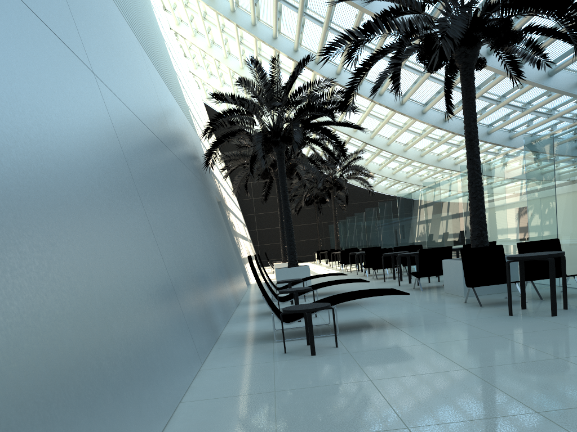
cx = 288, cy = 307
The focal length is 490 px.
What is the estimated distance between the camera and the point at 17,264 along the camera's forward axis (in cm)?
228

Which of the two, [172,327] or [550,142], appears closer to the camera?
[172,327]

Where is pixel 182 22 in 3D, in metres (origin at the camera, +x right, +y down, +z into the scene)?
(-5.42, -14.64, 25.18)

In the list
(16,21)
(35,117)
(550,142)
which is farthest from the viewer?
(550,142)

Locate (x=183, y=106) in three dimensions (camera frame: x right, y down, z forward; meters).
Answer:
(-3.39, -6.48, 15.85)

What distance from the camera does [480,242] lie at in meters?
9.04

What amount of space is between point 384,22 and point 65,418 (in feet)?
29.1

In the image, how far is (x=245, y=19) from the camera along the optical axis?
19.5 meters

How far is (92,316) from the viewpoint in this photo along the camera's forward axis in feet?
9.61

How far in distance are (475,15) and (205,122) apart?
22830 mm

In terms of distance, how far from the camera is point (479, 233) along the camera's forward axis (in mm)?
9023

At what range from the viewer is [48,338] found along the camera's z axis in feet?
7.67

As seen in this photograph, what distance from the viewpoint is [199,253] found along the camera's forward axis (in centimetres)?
818

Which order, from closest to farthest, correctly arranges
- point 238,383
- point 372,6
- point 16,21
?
1. point 16,21
2. point 238,383
3. point 372,6

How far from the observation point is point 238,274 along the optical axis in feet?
48.1

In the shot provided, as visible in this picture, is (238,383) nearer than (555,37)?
Yes

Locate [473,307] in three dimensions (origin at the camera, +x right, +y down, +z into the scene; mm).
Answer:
(2793, 11, 7413)

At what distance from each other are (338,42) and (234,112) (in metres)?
6.00

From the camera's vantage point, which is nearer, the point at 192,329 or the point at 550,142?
the point at 192,329

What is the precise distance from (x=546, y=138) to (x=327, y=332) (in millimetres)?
5340

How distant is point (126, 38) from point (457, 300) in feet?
23.6

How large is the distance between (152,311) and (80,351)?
1642 mm

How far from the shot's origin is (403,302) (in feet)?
29.2
